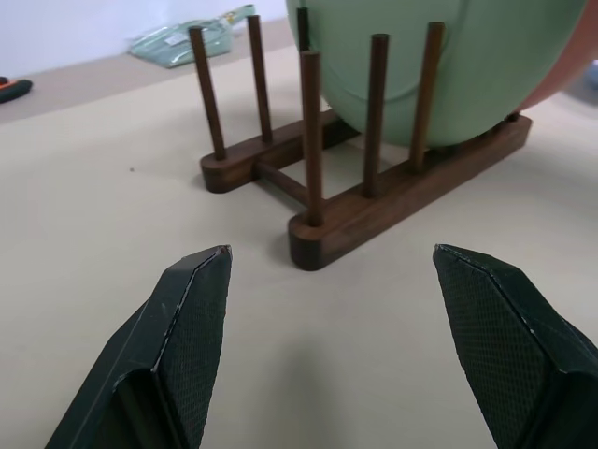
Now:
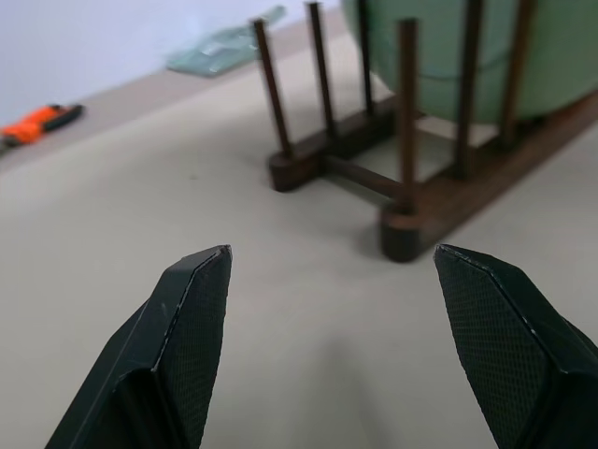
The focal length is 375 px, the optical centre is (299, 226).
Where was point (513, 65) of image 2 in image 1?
[422, 99]
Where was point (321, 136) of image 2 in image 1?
[255, 142]
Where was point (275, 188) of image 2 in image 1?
[207, 189]
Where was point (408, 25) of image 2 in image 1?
[312, 58]
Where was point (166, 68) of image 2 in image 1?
[127, 53]
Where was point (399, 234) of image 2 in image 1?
[303, 244]
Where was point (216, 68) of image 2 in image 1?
[175, 60]
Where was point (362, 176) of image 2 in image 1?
[286, 185]
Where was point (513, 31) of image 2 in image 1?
[422, 69]
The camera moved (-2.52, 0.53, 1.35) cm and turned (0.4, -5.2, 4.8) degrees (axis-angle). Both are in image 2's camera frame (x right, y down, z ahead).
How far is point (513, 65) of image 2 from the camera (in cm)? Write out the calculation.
Same point in image 1: (422, 99)
Lens distortion: small
Without the rotation = (422, 99) rotated by (-0.4, 5.2, -4.8) degrees = (449, 86)
Disparity in x = 449 - 513 = -64 px
Pixels from centre = 449 - 299 = 150 px
Depth = (focal length · move right - pixels from centre · move ahead) / disparity = (375 · (-2.52) - 150 · 1.35) / (-64) = (-945 - 202.5) / (-64) = -1147.5 / (-64) = 17.9 cm
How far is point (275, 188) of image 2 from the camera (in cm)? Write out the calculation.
Same point in image 1: (207, 189)
Lens distortion: small
Without the rotation = (207, 189) rotated by (-0.4, 5.2, -4.8) degrees = (240, 199)
Disparity in x = 240 - 275 = -35 px
Pixels from centre = 240 - 299 = -59 px
Depth = (focal length · move right - pixels from centre · move ahead) / disparity = (375 · (-2.52) - (-59) · 1.35) / (-35) = (-945 - (-79.65)) / (-35) = -865.35 / (-35) = 24.7 cm
